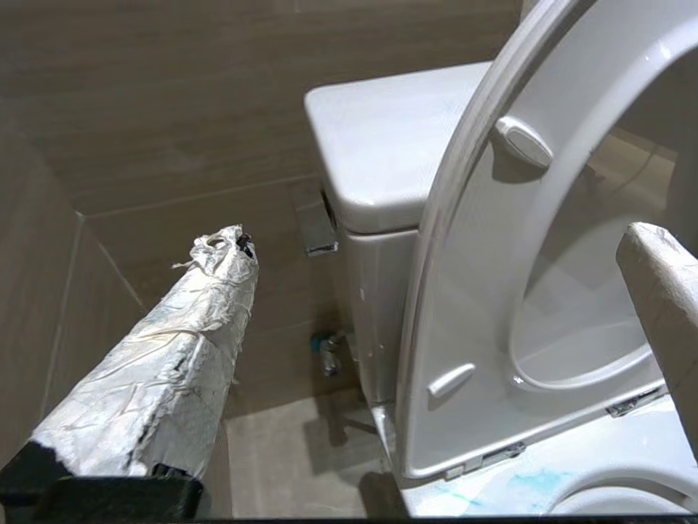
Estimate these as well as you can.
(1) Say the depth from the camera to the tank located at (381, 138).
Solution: ~36.8 centimetres
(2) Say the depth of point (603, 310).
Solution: ~42.8 centimetres
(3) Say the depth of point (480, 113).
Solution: ~25.9 centimetres
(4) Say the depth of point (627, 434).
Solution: ~46.9 centimetres
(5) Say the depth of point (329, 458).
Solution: ~96.4 centimetres
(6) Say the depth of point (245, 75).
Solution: ~51.7 centimetres
